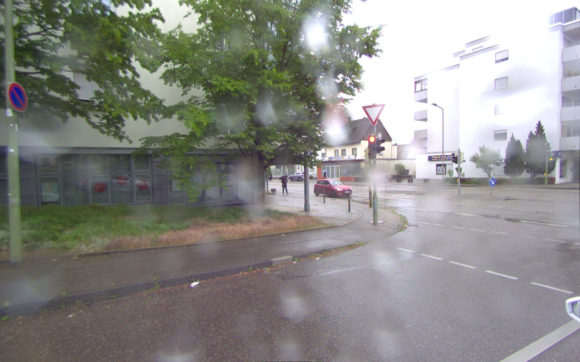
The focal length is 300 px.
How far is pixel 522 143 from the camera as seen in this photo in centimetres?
3106

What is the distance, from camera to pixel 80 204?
921 centimetres

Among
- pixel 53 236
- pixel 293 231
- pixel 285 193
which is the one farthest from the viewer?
pixel 285 193

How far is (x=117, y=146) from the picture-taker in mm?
10498

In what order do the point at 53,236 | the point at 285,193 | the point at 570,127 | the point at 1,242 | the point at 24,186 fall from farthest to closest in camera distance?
the point at 570,127, the point at 285,193, the point at 24,186, the point at 53,236, the point at 1,242

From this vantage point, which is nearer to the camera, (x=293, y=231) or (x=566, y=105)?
(x=293, y=231)

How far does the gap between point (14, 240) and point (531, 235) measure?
12.4 m

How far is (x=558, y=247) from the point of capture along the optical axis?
23.4 ft

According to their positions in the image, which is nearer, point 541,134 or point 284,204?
point 284,204

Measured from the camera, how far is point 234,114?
24.4 ft

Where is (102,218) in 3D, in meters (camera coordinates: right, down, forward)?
(-4.65, 0.83, 7.29)

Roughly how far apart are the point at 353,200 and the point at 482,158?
19313 millimetres

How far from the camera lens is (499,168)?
33.1m

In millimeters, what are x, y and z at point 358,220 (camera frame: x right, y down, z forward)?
(2516, 1354, 11375)

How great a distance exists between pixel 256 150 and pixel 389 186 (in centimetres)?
2426

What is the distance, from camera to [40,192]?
31.3ft

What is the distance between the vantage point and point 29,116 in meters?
5.88

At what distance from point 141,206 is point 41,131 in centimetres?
374

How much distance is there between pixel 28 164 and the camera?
30.3 ft

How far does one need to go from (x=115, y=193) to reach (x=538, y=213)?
56.3ft

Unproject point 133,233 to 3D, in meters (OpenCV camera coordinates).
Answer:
(-3.30, 1.00, 6.16)

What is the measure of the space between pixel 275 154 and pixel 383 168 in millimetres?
42525

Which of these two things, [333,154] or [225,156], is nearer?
[225,156]
